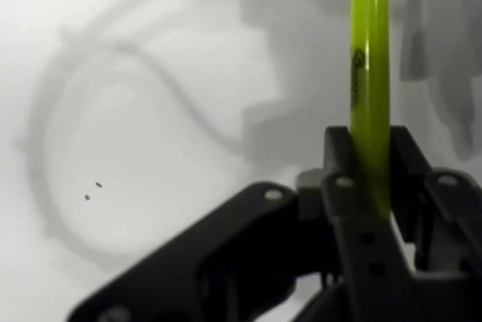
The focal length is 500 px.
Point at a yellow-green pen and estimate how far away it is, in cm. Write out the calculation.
Pixel: (369, 9)
Opposite edges: (351, 40), (388, 40)
Size in the image = 388 − 351 = 37 px
Physical size ≈ 1.1 cm
Depth = focal length × physical size / size in the image = 500 × 1.1 / 37 = 14.9 cm
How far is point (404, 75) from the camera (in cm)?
23.1
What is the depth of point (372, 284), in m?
0.08
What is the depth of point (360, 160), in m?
0.15
